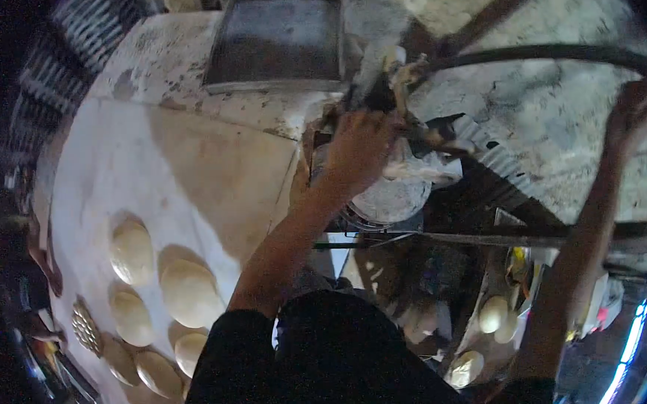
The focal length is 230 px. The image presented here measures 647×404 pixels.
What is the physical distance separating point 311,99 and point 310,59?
5.40 inches

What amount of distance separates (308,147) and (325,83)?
0.676ft

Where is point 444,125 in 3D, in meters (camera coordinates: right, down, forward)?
(0.728, -0.475, 1.203)

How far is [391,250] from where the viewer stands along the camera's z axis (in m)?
1.341

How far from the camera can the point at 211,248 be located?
0.531 metres

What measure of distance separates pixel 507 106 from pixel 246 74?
119.9 cm

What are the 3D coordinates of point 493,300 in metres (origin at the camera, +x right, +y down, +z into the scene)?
(0.733, 0.429, 0.720)

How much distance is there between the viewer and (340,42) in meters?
0.576

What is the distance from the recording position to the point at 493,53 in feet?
2.008

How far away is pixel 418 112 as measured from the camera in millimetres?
1239

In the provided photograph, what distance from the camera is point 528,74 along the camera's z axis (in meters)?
0.586

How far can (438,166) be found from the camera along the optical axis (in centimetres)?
50.6

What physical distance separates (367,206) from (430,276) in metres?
0.799

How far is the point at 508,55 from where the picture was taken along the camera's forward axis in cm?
57.8

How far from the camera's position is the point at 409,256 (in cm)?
124.3

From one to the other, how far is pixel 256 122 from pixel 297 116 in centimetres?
12.0

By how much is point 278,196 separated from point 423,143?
1.240ft

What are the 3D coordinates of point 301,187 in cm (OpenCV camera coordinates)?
(-5.7, -3.9, 59.9)
